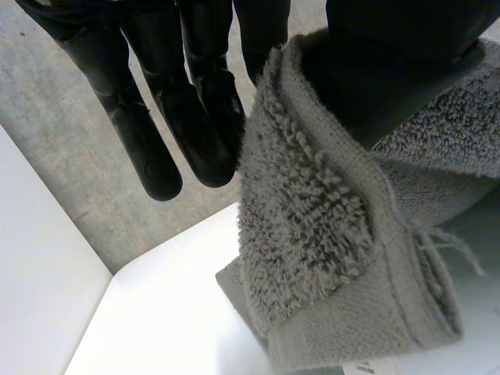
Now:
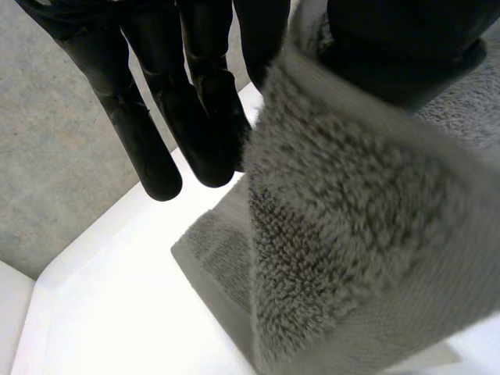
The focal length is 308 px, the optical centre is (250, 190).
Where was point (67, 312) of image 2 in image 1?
[133, 319]
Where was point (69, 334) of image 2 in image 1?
[130, 346]
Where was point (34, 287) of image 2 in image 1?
[111, 281]
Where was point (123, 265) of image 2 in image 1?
[197, 289]
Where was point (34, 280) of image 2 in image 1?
[112, 274]
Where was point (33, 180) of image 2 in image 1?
[138, 182]
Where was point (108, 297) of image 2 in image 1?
[176, 319]
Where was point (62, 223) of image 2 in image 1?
[149, 228]
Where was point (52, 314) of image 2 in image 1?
[119, 316]
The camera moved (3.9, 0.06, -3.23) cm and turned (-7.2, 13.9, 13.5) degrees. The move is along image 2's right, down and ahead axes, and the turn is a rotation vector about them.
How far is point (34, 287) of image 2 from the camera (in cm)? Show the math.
Match in image 1: (111, 281)
Lens distortion: small
Without the rotation = (111, 281) rotated by (7.2, -13.9, -13.5) degrees = (42, 292)
Disparity in x = 42 - 34 = 8 px, too small to triangulate
Depth by eye ≈ 58.9 cm
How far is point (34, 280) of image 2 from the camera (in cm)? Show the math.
Match in image 1: (112, 274)
Lens distortion: small
Without the rotation = (112, 274) rotated by (7.2, -13.9, -13.5) degrees = (40, 285)
Disparity in x = 40 - 34 = 6 px, too small to triangulate
Depth by eye ≈ 63.4 cm
